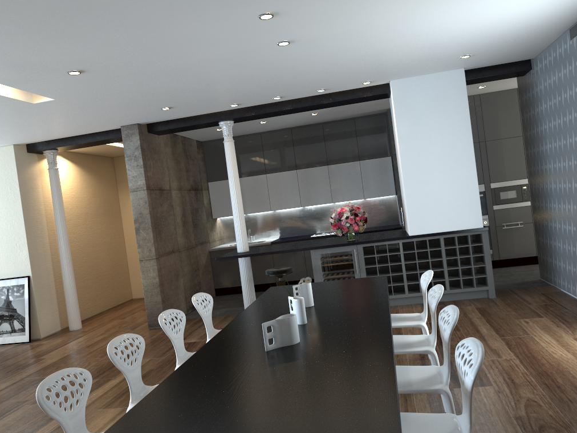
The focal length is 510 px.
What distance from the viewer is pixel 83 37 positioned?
149 inches

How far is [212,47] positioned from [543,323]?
4.26 meters

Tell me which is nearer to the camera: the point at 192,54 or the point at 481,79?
the point at 192,54

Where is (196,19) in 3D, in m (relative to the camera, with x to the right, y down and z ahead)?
(-0.68, -1.45, 3.72)

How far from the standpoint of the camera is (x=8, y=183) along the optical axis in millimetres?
7711

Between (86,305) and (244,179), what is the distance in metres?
3.67

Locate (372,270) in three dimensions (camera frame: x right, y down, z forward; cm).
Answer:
(118, 76, 715)

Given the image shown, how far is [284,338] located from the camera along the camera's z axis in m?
2.99

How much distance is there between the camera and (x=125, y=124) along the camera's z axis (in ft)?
23.9

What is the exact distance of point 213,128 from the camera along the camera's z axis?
854 centimetres

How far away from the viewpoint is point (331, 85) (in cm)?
650

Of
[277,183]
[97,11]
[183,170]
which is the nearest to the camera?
[97,11]

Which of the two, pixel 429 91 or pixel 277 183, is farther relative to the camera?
pixel 277 183

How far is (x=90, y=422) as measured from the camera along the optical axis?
414 cm

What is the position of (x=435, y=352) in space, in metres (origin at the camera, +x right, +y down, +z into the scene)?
(1.02, 0.94, 3.50)

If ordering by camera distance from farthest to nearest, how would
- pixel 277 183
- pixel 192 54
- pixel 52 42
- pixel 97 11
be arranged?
pixel 277 183, pixel 192 54, pixel 52 42, pixel 97 11

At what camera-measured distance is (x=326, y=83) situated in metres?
6.31

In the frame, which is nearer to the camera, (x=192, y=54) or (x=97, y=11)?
(x=97, y=11)

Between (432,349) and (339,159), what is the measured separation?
6.28 m

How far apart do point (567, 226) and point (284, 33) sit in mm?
4151

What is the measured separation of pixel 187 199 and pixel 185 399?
669cm

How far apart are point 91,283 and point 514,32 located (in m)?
7.81

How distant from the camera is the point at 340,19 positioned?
412cm
